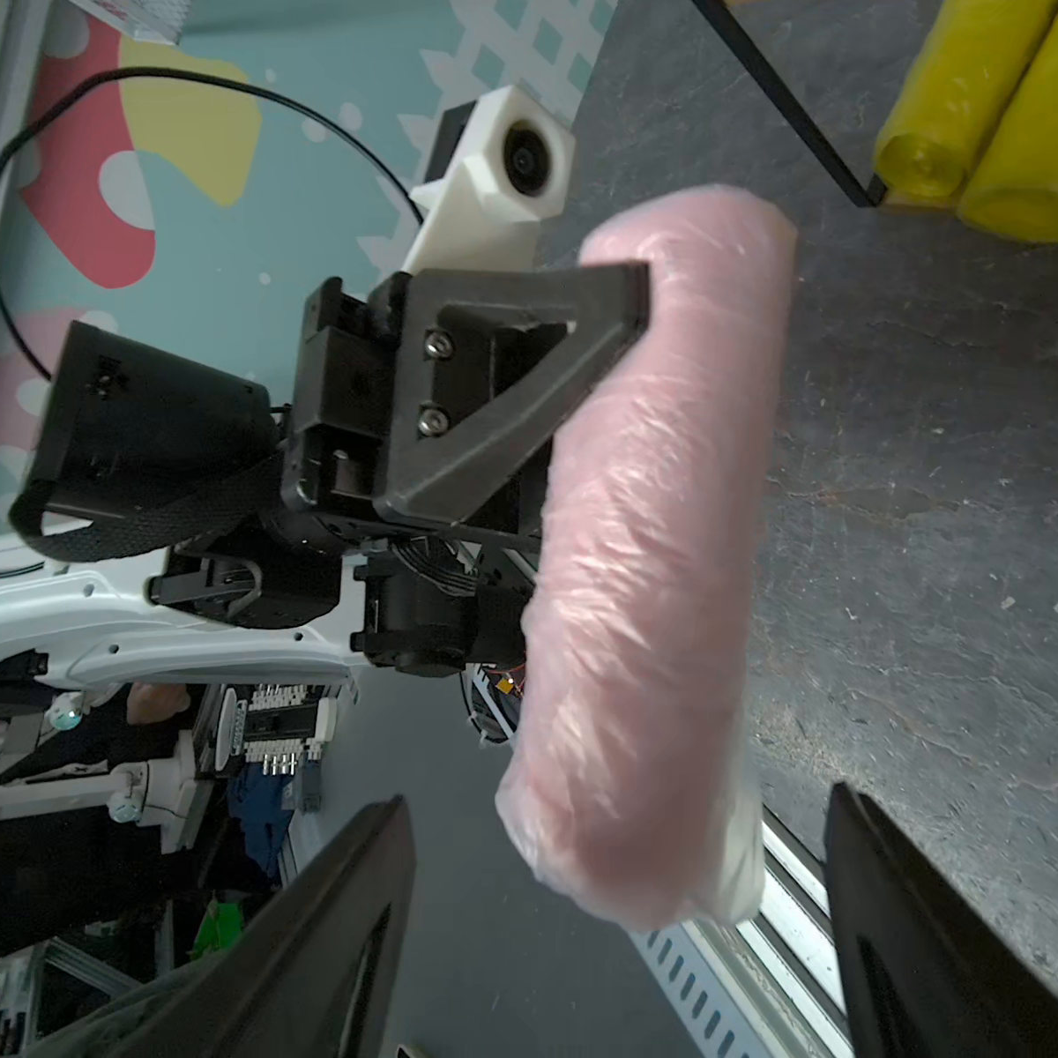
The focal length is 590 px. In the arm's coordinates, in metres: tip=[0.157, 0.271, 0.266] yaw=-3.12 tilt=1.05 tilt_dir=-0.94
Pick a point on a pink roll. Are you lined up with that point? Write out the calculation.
Pink roll: pixel (631, 806)
Spot straight below the gripper: (680, 837)
Gap right in the picture ≈ -0.006 m
Gap up in the picture ≈ 0.005 m
Picture right, in the arm's axes = (cos(yaw), sin(yaw)) = (cos(-3.12), sin(-3.12)) = (-1.000, -0.022)
Picture up, in the arm's axes = (-sin(yaw), cos(yaw)) = (0.022, -1.000)
Move = gap right × picture right + gap up × picture up = -0.006 × (-1.000, -0.022) + 0.005 × (0.022, -1.000) = (0.006, -0.005) m
New position = tip + move = (0.157, 0.271) + (0.006, -0.005) = (0.163, 0.266) m
Distance to move = √(0.006² + (-0.005)²) = 0.008 m
Lined up (within 0.02 m)? 0.008 < 0.02, so yes
